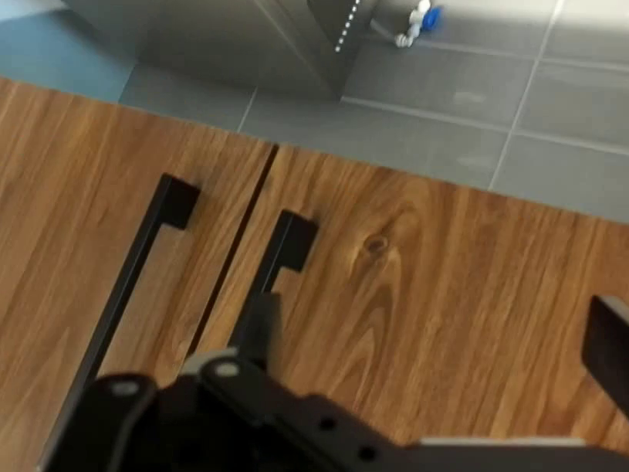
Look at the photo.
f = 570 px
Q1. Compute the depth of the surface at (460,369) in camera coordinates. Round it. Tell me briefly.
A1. About 30 cm.

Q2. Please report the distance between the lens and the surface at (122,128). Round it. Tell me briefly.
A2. 48 cm.

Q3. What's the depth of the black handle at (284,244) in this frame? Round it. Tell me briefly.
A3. Depth: 35 cm.

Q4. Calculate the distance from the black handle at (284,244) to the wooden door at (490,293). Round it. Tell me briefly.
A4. Straight line: 12 cm.

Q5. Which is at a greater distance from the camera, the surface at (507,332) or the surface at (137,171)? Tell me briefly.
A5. It's the surface at (137,171).

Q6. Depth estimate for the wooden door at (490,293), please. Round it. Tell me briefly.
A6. Around 31 cm.

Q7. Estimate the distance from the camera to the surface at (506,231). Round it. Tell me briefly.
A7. Looks like 31 cm.

